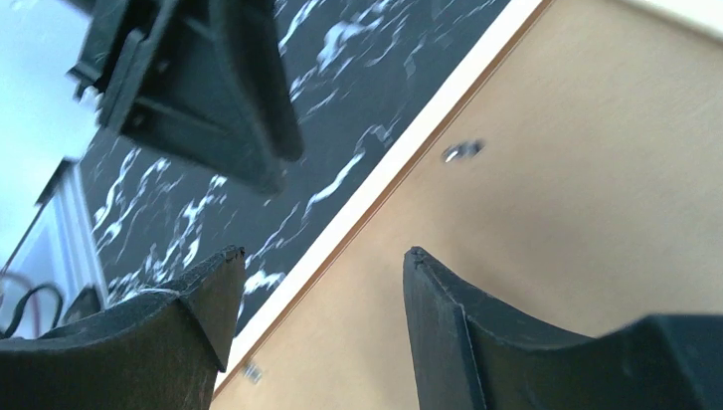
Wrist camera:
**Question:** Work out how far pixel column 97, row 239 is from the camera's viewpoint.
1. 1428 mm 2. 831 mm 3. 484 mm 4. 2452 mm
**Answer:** 3. 484 mm

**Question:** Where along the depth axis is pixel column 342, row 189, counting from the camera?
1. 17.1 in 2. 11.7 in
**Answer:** 2. 11.7 in

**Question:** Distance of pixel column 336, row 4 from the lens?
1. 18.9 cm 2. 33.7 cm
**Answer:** 2. 33.7 cm

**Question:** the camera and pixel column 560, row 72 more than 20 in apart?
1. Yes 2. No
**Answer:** 2. No

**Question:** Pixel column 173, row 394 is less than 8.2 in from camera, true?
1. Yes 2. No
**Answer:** 1. Yes

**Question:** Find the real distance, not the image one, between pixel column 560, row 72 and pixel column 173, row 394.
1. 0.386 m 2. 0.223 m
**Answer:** 2. 0.223 m

